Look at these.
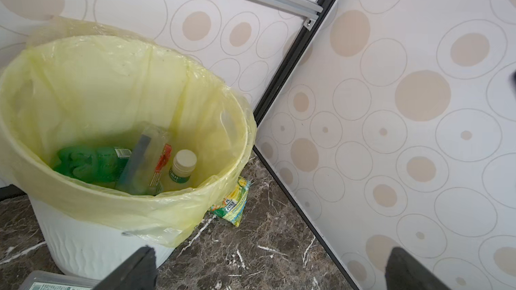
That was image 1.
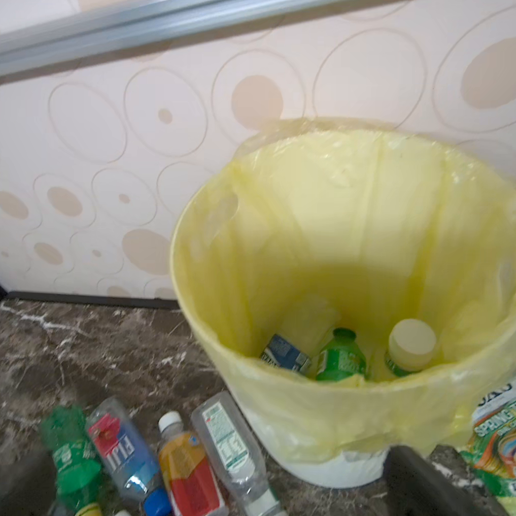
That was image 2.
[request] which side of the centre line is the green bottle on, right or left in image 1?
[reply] Left.
